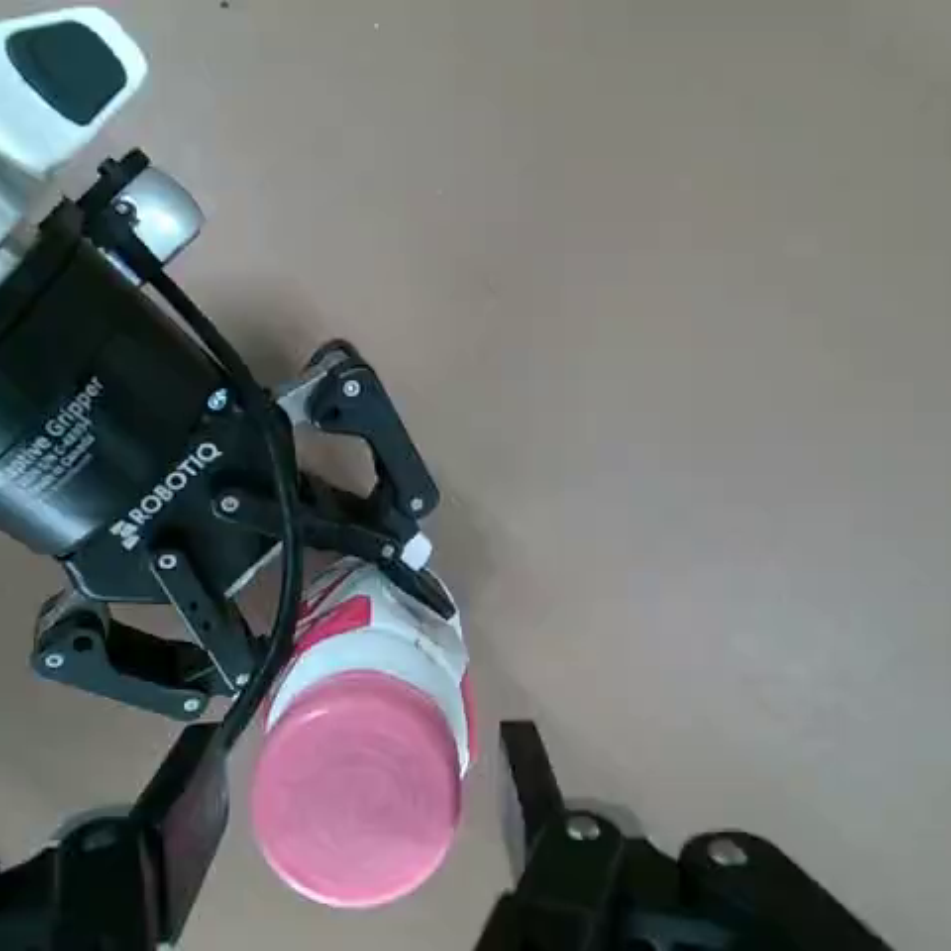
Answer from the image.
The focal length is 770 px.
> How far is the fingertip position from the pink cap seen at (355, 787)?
1.1 cm
